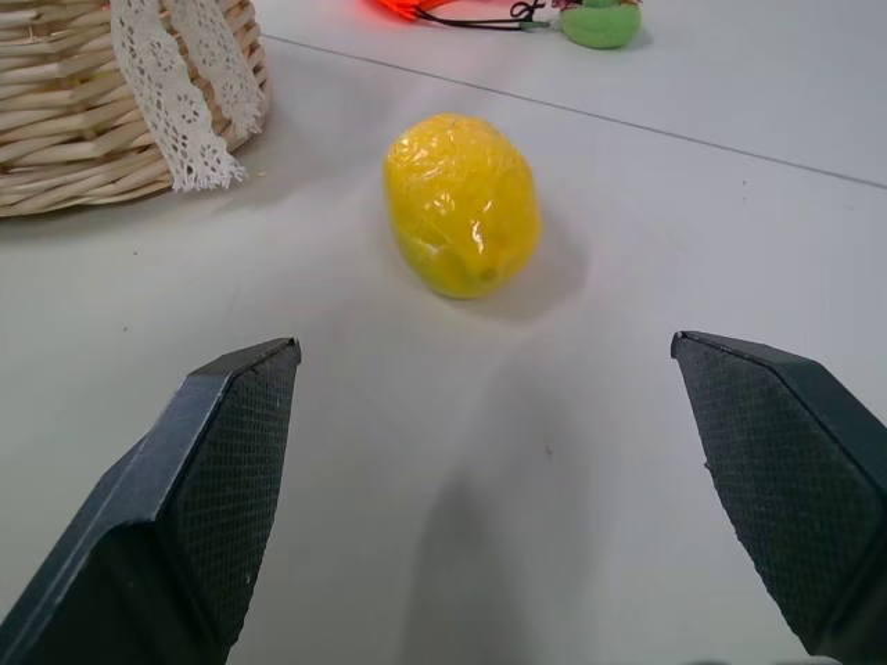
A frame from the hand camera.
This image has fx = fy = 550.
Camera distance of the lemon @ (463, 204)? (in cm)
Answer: Depth: 17.2 cm.
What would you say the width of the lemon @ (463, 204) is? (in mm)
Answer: I'd estimate 50 mm.
